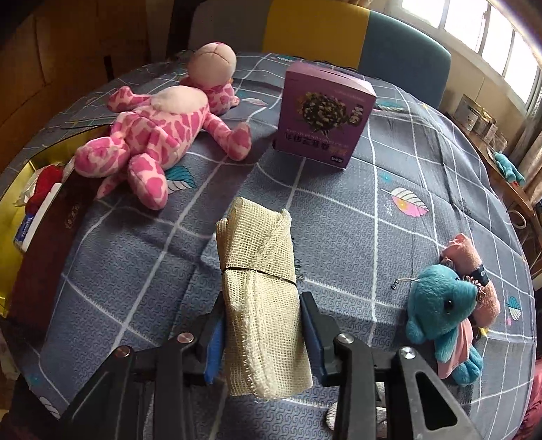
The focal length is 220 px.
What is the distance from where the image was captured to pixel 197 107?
0.223 meters

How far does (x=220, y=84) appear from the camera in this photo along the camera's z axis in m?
0.265

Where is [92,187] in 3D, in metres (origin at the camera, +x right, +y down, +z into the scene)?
(-0.220, -0.046, 0.200)

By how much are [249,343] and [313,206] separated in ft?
0.582

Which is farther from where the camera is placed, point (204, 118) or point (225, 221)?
point (204, 118)

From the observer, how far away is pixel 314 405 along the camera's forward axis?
0.372 ft

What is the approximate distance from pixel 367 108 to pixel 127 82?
821 mm

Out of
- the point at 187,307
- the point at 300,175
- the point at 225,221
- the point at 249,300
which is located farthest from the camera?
the point at 300,175

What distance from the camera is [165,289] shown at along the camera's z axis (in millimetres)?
156

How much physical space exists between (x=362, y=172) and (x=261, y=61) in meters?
0.493

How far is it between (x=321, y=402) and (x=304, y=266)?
11.9 centimetres

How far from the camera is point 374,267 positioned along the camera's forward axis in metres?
0.195

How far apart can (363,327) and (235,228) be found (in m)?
0.137

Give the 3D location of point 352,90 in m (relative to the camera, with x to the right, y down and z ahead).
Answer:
(0.086, -0.139, 0.188)

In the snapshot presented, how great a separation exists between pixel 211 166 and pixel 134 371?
233 mm

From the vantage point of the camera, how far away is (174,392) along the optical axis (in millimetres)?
45

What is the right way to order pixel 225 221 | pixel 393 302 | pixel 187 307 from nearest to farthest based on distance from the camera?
pixel 225 221 < pixel 187 307 < pixel 393 302

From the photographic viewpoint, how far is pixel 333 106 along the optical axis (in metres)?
0.210

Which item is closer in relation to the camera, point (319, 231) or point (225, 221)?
point (225, 221)

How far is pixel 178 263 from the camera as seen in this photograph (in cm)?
17.2

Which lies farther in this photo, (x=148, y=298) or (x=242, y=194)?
(x=242, y=194)

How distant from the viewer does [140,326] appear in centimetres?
13.3

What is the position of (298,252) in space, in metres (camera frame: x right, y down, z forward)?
(0.025, 0.029, 0.196)
